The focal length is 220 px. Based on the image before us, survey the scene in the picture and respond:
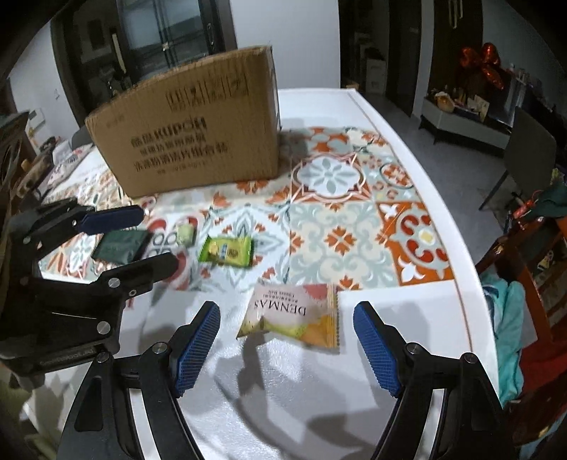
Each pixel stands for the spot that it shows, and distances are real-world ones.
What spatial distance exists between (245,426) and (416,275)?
0.183 metres

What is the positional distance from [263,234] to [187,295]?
0.297ft

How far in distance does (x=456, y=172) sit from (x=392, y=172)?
1.785 metres

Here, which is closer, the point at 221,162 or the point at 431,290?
the point at 431,290

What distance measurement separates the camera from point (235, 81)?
0.151 m

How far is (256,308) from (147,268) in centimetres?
7.3

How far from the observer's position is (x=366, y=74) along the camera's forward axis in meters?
2.364

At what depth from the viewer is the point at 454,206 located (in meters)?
1.154

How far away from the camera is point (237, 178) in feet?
0.822

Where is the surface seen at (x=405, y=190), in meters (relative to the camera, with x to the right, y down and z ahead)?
(0.140, -0.063, 0.227)

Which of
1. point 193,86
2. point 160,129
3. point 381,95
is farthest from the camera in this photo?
point 381,95

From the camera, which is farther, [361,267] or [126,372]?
[361,267]

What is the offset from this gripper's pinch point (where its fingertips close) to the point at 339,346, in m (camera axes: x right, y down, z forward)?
(0.037, 0.037, 0.012)

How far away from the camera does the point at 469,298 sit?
141 millimetres

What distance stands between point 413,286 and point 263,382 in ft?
0.463

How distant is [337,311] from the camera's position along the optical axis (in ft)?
0.498

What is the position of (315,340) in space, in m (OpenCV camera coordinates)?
(0.019, 0.063, 0.131)

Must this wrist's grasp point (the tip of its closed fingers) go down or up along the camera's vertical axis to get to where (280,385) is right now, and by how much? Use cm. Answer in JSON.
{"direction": "down", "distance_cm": 6.2}

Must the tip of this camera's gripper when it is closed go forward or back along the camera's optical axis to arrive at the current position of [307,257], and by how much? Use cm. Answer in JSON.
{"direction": "forward", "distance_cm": 5.8}

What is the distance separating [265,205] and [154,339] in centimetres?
17.4

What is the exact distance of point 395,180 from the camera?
0.237m

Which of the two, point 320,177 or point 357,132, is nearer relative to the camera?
point 320,177

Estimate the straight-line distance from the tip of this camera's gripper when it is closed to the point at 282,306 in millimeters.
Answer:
8

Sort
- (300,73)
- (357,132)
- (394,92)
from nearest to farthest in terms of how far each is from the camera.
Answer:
(357,132) < (300,73) < (394,92)

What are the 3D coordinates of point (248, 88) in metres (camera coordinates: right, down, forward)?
(-0.034, -0.139, 0.158)

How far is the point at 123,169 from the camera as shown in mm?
220

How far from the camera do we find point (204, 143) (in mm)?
206
